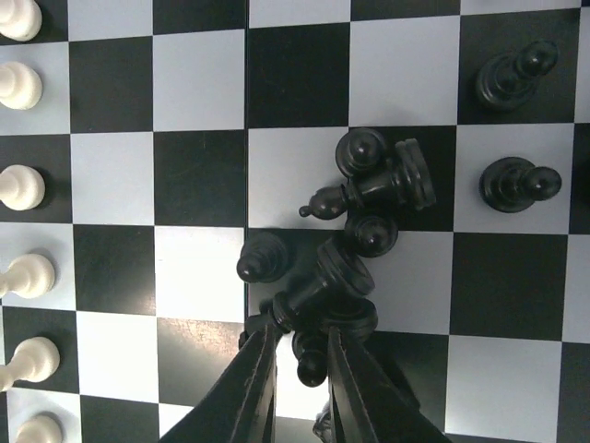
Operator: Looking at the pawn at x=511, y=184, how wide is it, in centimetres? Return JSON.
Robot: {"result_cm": 1.5}
